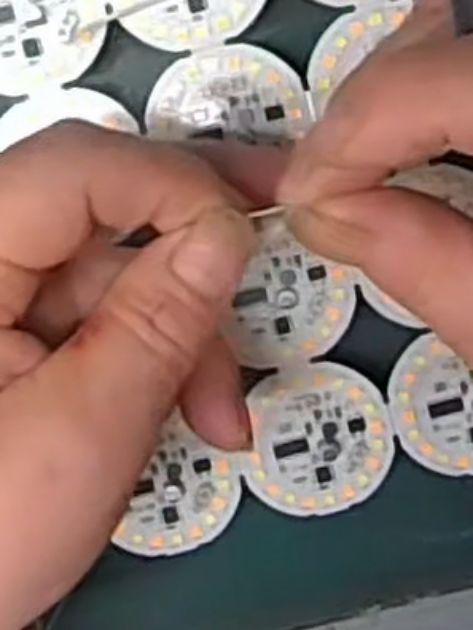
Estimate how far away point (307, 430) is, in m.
0.311
